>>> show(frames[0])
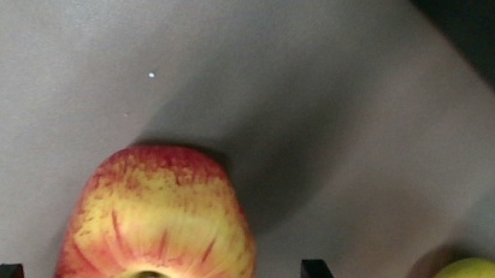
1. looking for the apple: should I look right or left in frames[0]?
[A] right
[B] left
[B] left
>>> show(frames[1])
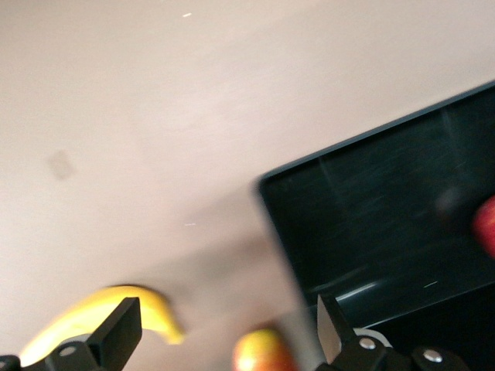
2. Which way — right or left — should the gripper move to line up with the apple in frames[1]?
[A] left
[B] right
[B] right
